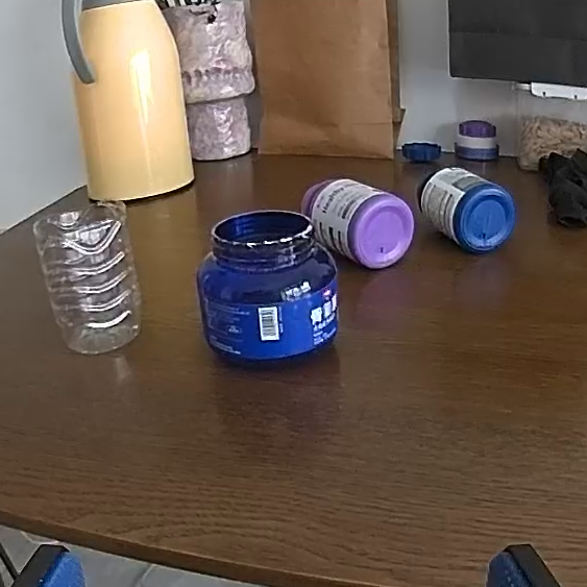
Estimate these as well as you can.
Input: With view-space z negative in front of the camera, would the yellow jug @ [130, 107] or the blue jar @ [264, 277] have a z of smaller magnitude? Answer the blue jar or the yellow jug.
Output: the blue jar
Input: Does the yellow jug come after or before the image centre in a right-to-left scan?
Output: after
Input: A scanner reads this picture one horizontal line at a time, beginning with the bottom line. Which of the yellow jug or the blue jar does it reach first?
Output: the blue jar
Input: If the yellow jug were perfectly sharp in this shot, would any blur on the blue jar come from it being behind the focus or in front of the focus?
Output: in front of the focus
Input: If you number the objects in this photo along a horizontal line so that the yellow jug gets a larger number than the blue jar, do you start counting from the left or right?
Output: right
